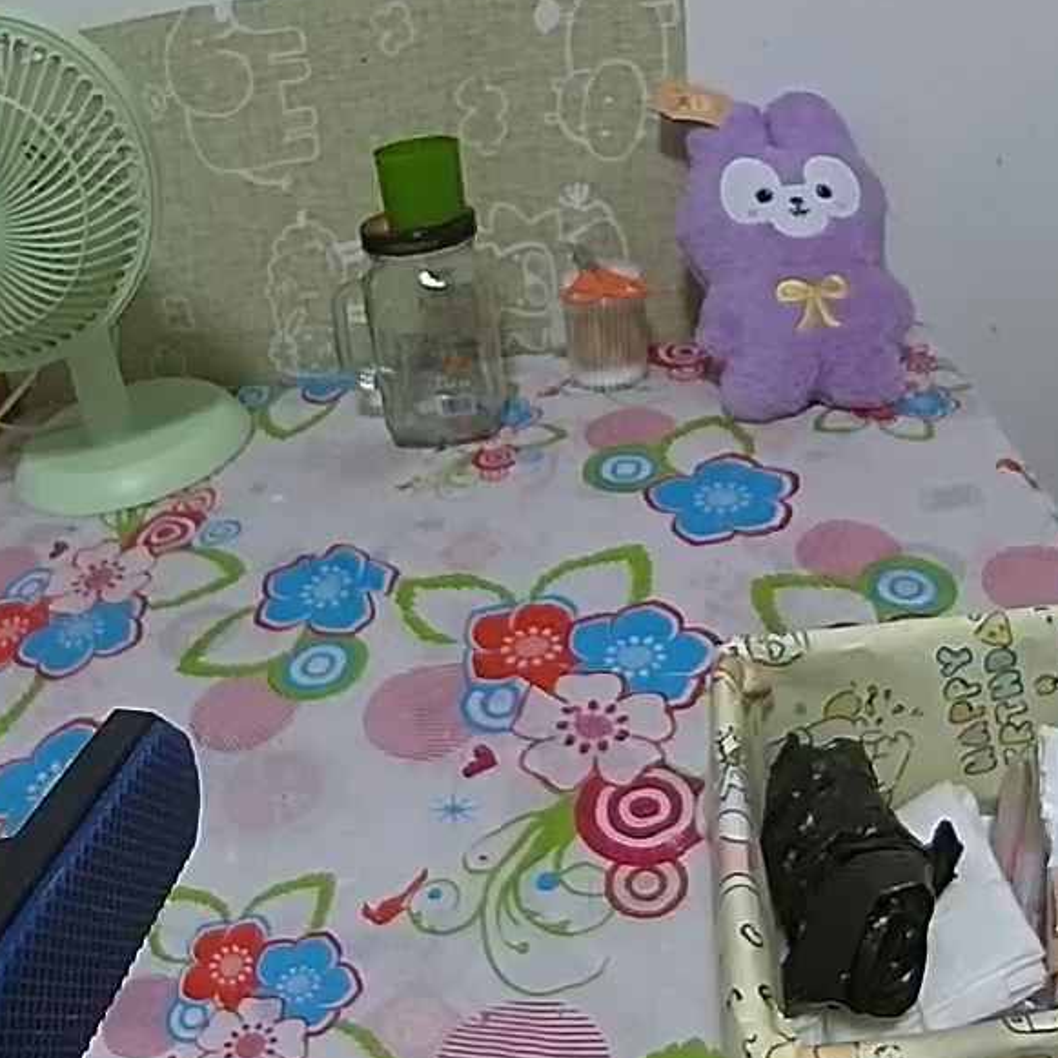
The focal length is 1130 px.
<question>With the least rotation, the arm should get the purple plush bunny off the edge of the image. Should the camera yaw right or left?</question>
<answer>Left</answer>
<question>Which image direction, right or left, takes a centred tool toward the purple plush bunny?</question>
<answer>Right</answer>
